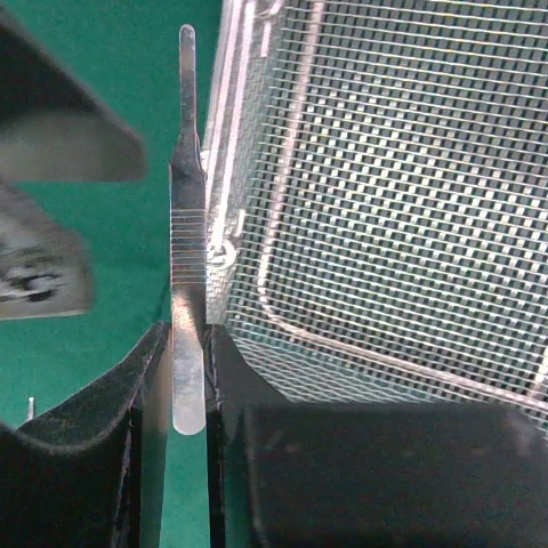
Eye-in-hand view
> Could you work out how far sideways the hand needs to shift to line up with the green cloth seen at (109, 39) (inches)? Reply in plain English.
The side-to-side move that centers the gripper on the green cloth seen at (109, 39) is 2.2 in to the left.
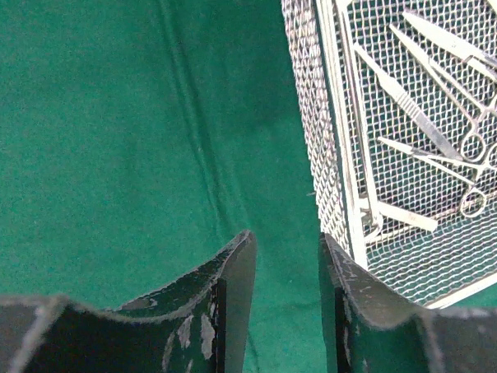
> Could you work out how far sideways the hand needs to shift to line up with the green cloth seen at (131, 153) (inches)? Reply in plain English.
The side-to-side move that centers the gripper on the green cloth seen at (131, 153) is 3.4 in to the left.
